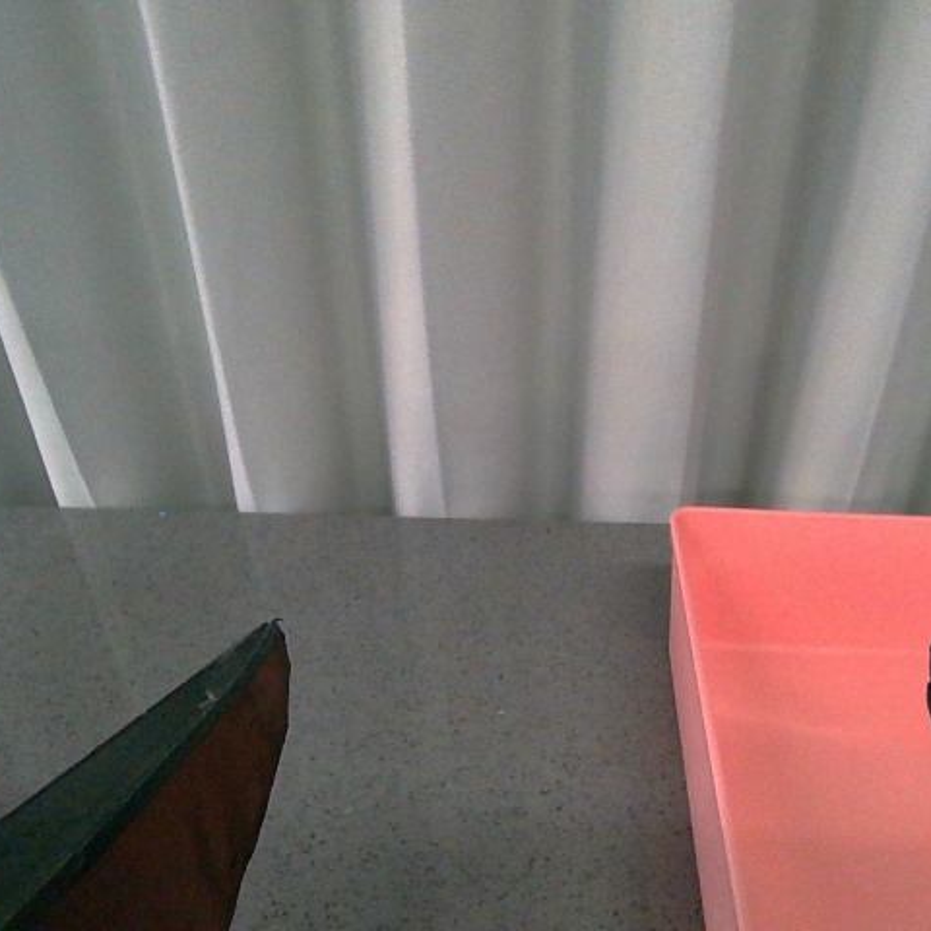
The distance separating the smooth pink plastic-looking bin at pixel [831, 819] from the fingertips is 14.8 in.
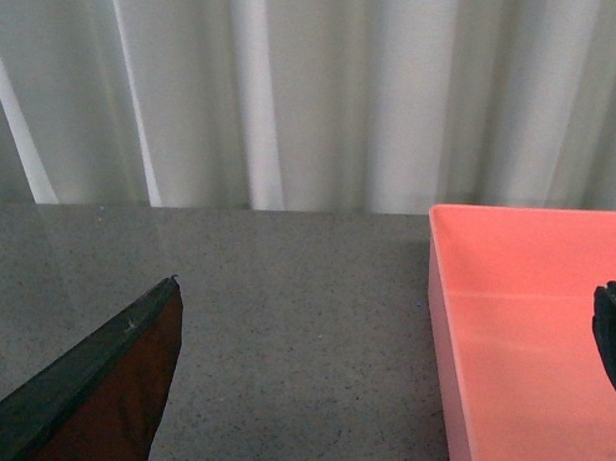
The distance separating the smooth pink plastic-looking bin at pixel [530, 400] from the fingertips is 14.8 in.
